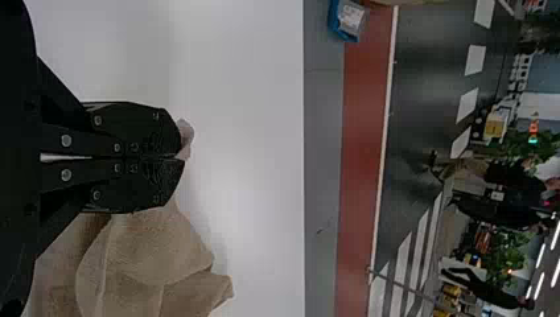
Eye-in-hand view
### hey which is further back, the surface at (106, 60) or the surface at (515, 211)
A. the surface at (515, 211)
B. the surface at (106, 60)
A. the surface at (515, 211)

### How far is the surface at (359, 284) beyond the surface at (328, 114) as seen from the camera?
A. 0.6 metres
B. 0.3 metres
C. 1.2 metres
C. 1.2 metres

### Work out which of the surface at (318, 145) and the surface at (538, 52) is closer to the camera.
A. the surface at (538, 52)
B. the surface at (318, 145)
B. the surface at (318, 145)

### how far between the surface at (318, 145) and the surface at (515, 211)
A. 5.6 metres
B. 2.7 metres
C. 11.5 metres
A. 5.6 metres

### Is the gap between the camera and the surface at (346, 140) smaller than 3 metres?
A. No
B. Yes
B. Yes

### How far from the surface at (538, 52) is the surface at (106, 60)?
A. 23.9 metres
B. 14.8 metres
B. 14.8 metres

